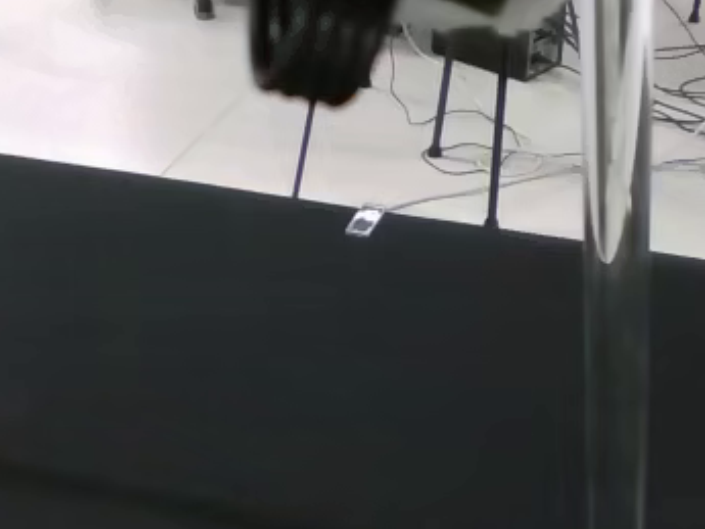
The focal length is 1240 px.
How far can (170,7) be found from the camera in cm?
349.5

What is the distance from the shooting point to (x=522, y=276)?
84.1 centimetres

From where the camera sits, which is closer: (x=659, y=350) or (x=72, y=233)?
(x=659, y=350)

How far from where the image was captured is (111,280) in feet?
2.721

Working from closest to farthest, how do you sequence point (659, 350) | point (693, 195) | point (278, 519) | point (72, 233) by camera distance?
point (278, 519)
point (659, 350)
point (72, 233)
point (693, 195)

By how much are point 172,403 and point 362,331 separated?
5.17 inches

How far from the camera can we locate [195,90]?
117.75 inches

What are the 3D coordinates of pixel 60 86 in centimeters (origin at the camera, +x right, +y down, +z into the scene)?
(-69.6, -42.6, 301.2)

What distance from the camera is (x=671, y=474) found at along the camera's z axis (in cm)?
66.4

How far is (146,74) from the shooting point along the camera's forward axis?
307.7cm

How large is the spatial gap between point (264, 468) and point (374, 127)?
221.6 centimetres

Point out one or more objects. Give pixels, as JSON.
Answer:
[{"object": "rod", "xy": [620, 350]}]

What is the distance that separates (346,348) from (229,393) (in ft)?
0.266

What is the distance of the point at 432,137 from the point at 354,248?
1.957m

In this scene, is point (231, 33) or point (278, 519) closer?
point (278, 519)

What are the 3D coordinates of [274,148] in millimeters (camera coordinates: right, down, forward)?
(-169, -255, 2718)

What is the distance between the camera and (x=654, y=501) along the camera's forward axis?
0.648 m

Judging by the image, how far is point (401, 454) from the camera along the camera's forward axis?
0.678 metres
